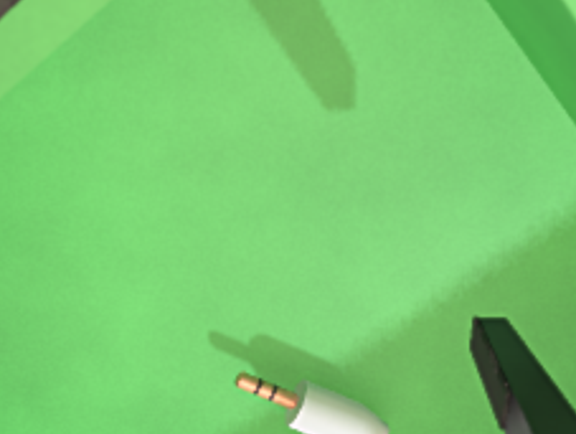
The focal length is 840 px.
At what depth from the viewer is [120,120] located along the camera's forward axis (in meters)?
0.159

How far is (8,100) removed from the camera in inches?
6.17

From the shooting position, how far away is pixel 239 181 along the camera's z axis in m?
0.164

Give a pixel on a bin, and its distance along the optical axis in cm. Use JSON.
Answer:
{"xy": [288, 244], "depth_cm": 17.1}

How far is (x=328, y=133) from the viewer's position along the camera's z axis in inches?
6.31

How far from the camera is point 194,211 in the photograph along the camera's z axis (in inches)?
6.58

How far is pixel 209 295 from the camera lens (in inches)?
6.91

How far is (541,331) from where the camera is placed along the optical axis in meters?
0.180

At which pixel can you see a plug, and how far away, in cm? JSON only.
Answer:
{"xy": [323, 414], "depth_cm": 17.7}
